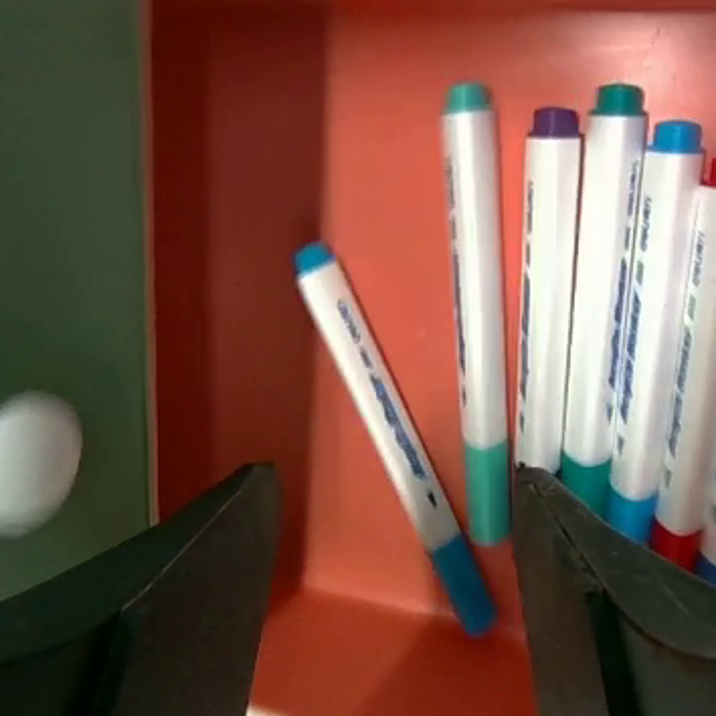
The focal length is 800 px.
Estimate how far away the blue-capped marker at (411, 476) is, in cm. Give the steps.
Physical size ≈ 12.3 cm
Edge pixels: (307, 248), (484, 634)
Size in pixels = sqrt((484 - 307)^2 + (634 - 248)^2) = 425 px
Depth = focal length * physical size / size in pixels = 800 * 12.3 / 425 = 23.2 cm
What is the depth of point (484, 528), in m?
0.224
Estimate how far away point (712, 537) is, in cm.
20.2
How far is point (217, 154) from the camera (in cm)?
22.5
